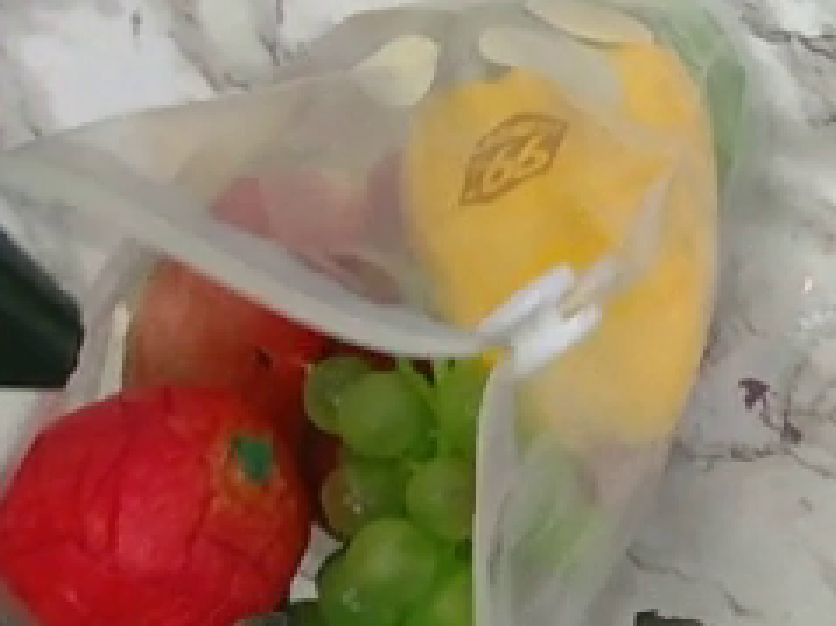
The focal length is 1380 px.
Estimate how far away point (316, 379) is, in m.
0.310
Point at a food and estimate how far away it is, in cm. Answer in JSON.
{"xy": [148, 519], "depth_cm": 27.7}
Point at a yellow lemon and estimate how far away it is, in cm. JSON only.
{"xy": [529, 180], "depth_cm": 26.0}
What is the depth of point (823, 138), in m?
0.416
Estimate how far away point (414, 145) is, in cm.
26.9
